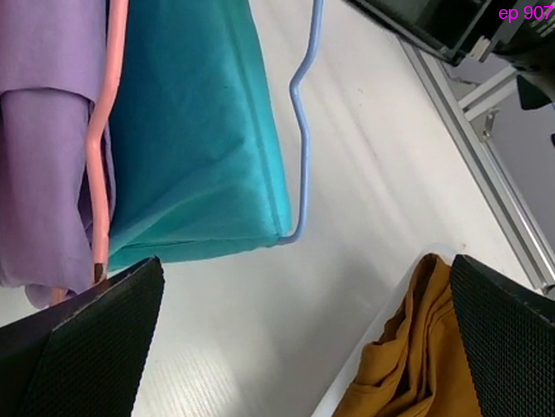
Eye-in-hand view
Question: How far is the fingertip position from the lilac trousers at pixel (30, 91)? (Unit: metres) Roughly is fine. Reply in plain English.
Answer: approx 0.12 m

